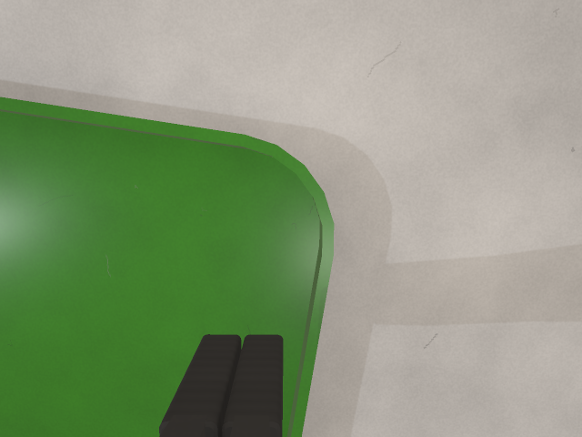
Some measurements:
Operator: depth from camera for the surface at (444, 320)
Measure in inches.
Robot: Close to 4.4in.
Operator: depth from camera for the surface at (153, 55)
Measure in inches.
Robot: Close to 4.0in.
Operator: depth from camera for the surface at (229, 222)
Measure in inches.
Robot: Close to 4.1in.
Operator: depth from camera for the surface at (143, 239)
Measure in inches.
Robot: Close to 4.2in.
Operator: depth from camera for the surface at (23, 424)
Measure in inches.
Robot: Close to 4.6in.
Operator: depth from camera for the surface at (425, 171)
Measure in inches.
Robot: Close to 4.1in.
